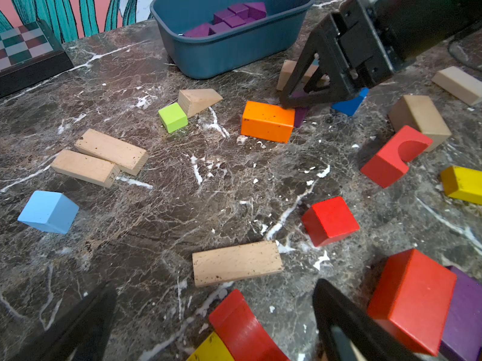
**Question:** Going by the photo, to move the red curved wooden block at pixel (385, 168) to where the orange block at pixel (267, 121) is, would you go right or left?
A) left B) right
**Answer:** A) left

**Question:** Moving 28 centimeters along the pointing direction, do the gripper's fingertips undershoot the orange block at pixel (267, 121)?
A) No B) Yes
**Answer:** A) No

